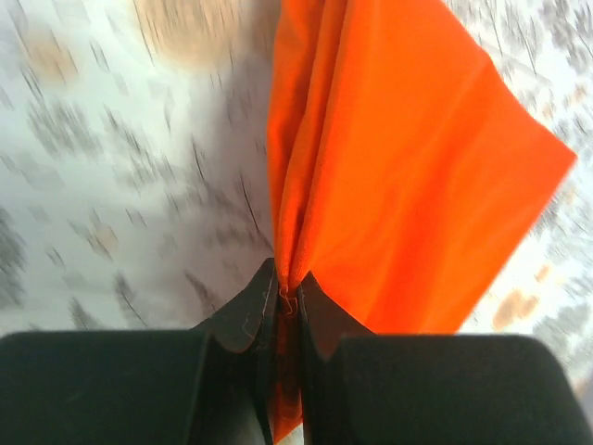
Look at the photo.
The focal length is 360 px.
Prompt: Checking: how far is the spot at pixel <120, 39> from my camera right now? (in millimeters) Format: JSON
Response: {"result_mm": 126}

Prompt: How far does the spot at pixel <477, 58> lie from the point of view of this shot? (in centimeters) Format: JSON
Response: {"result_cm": 20.1}

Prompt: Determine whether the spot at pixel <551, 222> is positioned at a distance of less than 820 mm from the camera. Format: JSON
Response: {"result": true}

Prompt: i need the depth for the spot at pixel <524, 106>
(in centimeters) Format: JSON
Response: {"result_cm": 25.3}

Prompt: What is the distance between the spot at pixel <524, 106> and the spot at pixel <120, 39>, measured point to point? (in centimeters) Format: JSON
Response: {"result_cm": 26.0}

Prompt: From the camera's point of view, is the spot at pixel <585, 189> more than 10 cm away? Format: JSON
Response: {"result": true}

